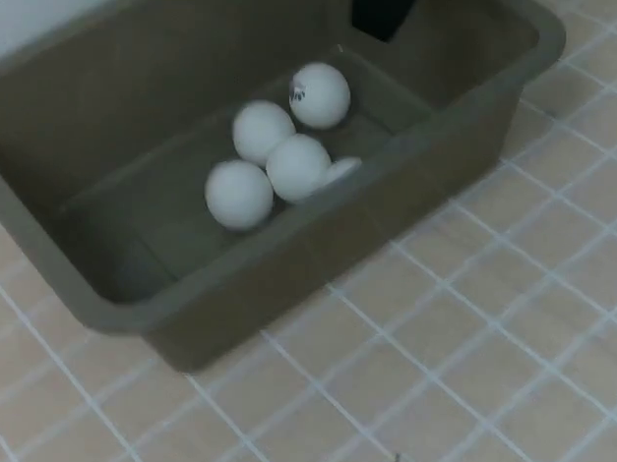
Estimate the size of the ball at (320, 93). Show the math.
Real span ≈ 4.1 cm
Edge pixels: (320, 63), (320, 129)
Span in pixels = 129 - 63 = 66 px
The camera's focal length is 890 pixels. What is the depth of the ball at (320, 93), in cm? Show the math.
Distance from the camera = focal length * real span / span in pixels = 890 * 4.1 / 66 = 55.3 cm
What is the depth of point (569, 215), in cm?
52.7
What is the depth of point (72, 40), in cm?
52.4
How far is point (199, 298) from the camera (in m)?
0.401
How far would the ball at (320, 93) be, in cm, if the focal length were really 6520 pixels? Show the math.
Distance from the camera = focal length * real span / span in pixels = 6520 * 4.1 / 66 = 405.0 cm
